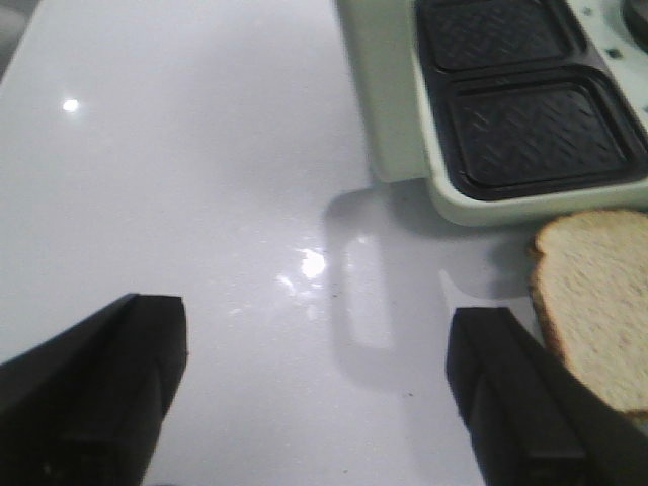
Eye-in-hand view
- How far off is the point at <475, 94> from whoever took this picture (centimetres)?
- Around 38.8 centimetres.
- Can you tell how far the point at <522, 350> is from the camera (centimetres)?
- Around 9.4 centimetres.
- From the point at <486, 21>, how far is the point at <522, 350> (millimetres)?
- Around 411 millimetres.
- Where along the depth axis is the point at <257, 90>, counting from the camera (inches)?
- Around 19.8 inches.
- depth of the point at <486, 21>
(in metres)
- Around 0.439 metres.
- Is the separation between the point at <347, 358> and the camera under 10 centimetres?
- No.
